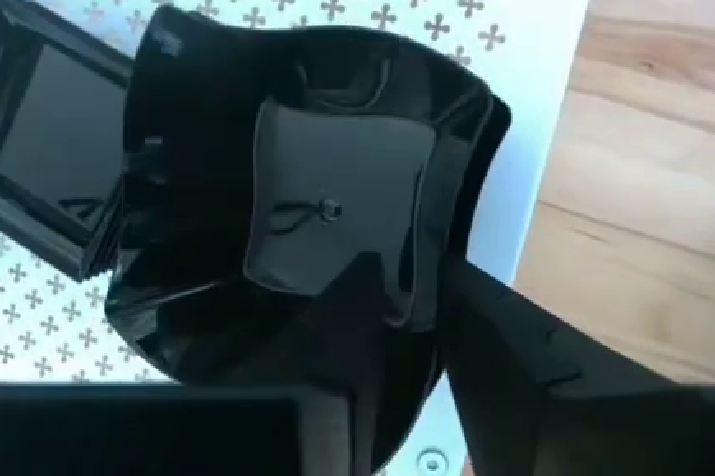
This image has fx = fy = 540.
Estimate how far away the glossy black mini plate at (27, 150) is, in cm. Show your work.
Physical span ~ 6.8 cm
Edge pixels: (10, 237), (80, 28)
Span in the image = sqrt((80 - 10)**2 + (237 - 28)**2) = 220 px
Depth = focal length * physical span / span in the image = 540 * 6.8 / 220 = 16.7 cm
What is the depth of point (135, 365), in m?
0.189
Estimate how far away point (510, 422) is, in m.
0.068
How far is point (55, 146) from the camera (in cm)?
16.6
